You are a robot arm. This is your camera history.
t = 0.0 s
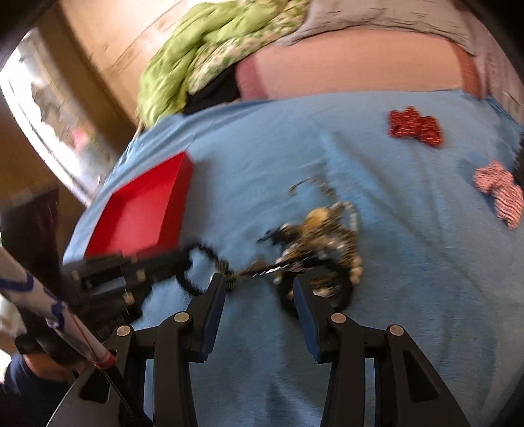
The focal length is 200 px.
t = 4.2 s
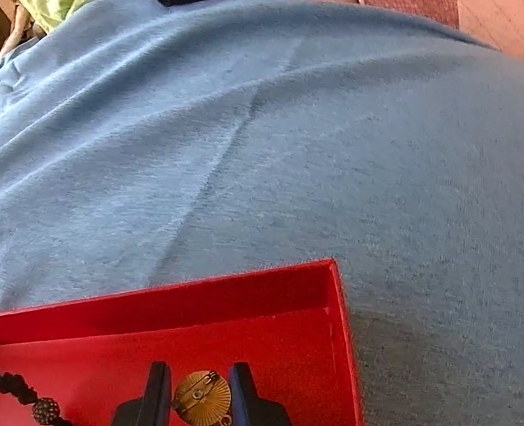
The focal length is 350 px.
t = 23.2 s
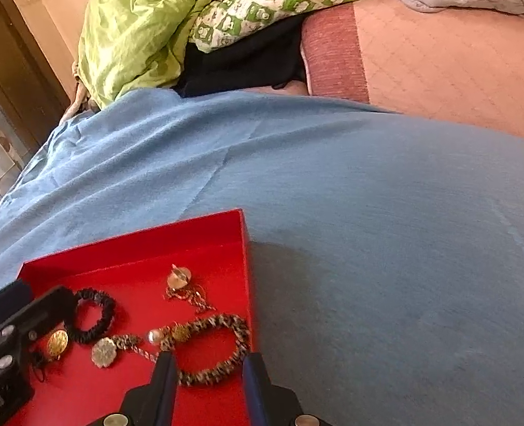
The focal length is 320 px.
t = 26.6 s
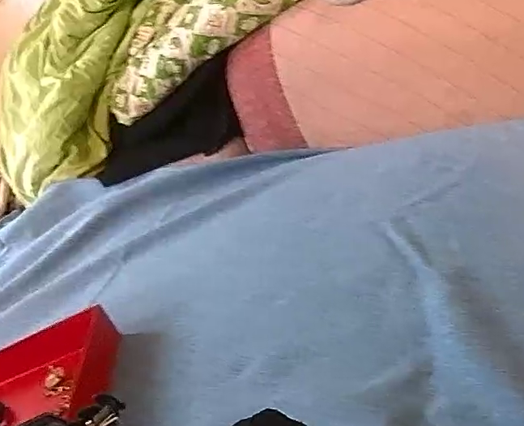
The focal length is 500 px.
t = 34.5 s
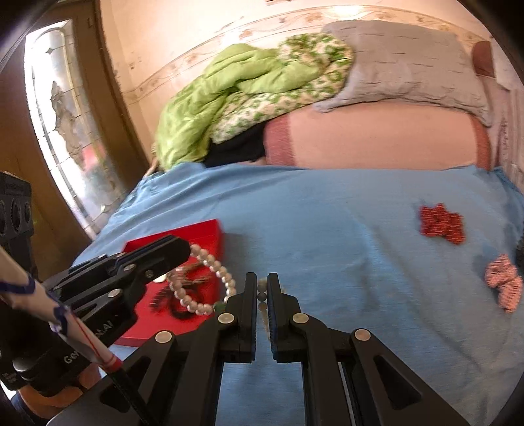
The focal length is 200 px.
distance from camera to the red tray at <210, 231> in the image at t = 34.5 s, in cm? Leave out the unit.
39
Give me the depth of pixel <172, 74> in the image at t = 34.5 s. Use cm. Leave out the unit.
77
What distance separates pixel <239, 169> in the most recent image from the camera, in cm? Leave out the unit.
59
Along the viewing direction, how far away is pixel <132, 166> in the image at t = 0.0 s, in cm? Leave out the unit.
52
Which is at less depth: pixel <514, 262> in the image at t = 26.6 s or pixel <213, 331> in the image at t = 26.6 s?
pixel <514, 262> in the image at t = 26.6 s
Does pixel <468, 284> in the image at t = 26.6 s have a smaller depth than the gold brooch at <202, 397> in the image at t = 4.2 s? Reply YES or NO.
NO
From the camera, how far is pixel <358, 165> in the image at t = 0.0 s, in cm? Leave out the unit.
23
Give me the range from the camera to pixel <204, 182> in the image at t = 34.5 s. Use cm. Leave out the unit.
57
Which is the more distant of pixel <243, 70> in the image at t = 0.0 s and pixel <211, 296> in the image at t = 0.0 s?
pixel <243, 70> in the image at t = 0.0 s
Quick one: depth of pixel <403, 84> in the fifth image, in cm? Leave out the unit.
34
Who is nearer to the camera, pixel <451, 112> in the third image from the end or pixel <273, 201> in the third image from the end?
pixel <273, 201> in the third image from the end
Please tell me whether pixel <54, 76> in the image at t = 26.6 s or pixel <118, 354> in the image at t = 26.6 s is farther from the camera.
pixel <54, 76> in the image at t = 26.6 s
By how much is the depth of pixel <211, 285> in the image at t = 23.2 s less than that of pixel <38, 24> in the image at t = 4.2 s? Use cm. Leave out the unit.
17
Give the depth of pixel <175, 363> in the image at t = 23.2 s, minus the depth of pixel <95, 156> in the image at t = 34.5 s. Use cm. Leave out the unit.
-67
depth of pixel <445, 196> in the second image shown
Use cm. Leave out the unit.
16
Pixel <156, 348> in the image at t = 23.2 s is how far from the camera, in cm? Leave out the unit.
20
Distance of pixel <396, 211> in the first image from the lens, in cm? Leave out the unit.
17
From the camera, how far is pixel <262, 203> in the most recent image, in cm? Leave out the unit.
45
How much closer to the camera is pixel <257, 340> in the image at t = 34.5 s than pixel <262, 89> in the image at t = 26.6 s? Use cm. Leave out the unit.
41
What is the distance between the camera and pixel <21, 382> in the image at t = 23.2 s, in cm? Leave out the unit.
8
